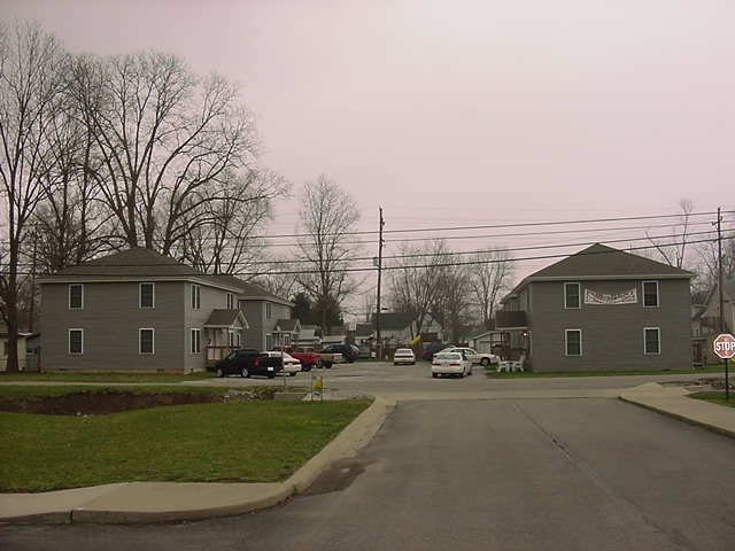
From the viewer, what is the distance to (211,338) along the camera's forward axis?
54.3 meters

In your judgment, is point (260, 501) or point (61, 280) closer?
point (260, 501)

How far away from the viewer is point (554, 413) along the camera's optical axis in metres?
22.5

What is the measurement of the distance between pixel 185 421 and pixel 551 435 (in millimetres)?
8883

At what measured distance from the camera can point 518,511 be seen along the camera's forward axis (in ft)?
30.5

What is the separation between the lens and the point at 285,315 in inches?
3024

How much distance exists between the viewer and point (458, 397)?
29766mm

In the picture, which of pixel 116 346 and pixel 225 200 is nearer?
pixel 116 346

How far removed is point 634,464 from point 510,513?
182 inches

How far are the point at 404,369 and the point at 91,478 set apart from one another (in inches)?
1926

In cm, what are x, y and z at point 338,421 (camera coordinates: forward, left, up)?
(2033, 76, -379)

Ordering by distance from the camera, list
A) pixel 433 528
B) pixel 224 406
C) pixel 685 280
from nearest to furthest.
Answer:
pixel 433 528 < pixel 224 406 < pixel 685 280

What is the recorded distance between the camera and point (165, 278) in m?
49.2

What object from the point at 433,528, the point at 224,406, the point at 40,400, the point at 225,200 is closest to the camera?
the point at 433,528

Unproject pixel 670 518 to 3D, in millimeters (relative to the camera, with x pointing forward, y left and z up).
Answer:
(8820, -3395, -2725)

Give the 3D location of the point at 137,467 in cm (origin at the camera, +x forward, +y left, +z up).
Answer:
(1238, 362, -303)

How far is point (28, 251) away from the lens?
194 feet

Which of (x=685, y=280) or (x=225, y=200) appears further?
(x=225, y=200)

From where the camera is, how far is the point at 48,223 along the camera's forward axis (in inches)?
2413

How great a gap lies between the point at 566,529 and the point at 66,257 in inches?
2253

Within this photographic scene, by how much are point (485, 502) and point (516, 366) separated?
41.8 meters

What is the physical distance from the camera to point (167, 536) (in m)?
8.45

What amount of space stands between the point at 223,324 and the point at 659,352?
28.2 metres
